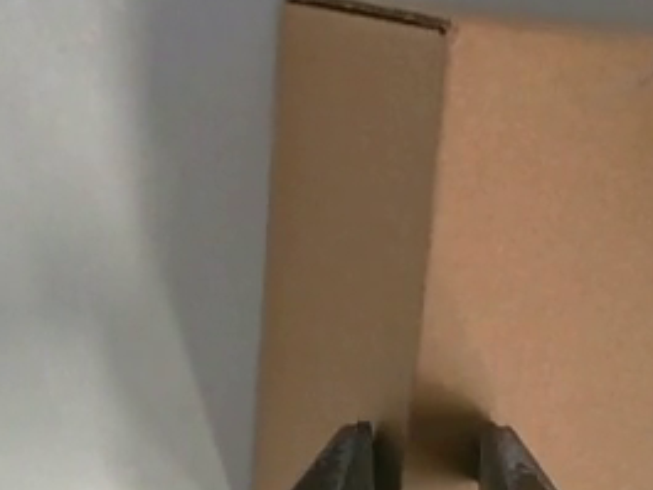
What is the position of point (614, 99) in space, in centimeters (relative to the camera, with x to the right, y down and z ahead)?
(4.1, -2.1, 13.6)

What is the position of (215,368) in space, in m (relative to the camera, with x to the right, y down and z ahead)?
(-0.021, 0.024, 0.190)

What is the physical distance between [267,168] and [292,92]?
0.058ft

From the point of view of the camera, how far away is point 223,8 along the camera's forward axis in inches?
6.75

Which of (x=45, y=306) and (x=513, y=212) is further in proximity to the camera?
(x=45, y=306)

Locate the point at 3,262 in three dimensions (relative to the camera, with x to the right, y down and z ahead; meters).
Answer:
(-0.054, 0.003, 0.168)

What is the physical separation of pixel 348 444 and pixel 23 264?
7.0 cm

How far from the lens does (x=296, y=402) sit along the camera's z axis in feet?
0.581

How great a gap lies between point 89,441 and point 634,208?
0.108 metres

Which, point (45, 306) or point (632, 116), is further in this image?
point (45, 306)

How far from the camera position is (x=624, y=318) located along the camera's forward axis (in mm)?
149

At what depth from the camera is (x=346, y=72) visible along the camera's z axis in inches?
5.99

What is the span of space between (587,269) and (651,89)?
0.028 m

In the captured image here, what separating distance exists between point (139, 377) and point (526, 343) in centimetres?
7.8

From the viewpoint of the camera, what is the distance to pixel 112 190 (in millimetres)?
173

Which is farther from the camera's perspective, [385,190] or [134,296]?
[134,296]

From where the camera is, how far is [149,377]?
0.608 feet

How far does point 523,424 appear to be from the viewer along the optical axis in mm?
148

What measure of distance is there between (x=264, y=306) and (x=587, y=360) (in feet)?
0.221

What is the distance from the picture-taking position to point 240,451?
19.8 centimetres

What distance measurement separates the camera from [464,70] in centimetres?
12.6
